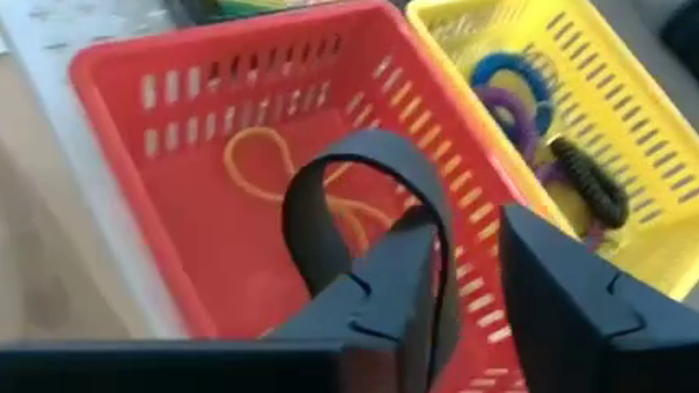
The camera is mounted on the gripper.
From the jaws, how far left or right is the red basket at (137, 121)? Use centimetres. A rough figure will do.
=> left: 10
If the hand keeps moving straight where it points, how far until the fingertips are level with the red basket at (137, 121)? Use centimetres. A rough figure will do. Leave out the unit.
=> 7
